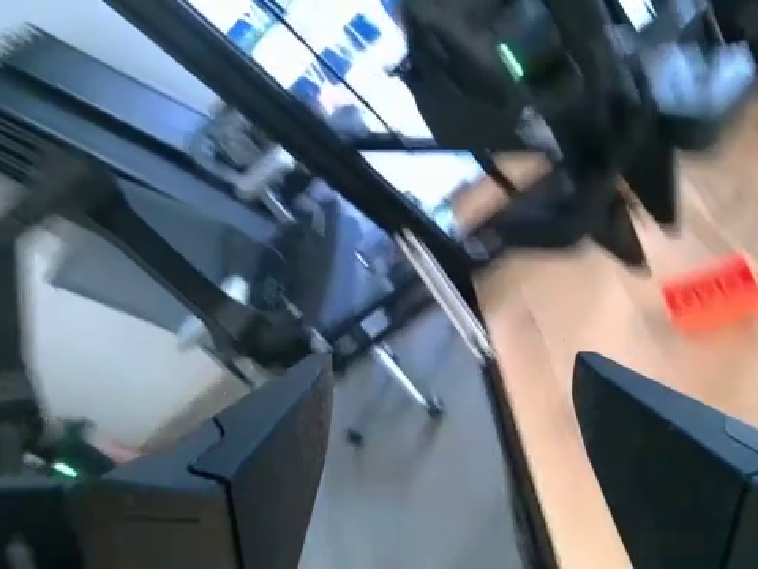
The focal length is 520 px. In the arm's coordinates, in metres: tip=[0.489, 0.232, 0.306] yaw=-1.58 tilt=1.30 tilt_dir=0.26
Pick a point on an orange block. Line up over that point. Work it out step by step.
Orange block: at (711, 297)
Where the gripper would land: below the image
Gap right in the image ≈ 0.030 m
Gap up in the image ≈ 0.206 m
Image right, in the arm's axes = (cos(yaw), sin(yaw)) = (cos(-1.58), sin(-1.58)) = (-0.009, -1.000)
Image up, in the arm's axes = (-sin(yaw), cos(yaw)) = (1.000, -0.009)
Move = gap right × image right + gap up × image up = 0.030 × (-0.009, -1.000) + 0.206 × (1.000, -0.009) = (0.206, -0.032) m
Target = tip + move = (0.489, 0.232) + (0.206, -0.032) = (0.695, 0.200) m
Distance to move = √(0.206² + (-0.032)²) = 0.208 m
Lined up before moving (within 0.02 m)? 0.208 ≥ 0.02, so no
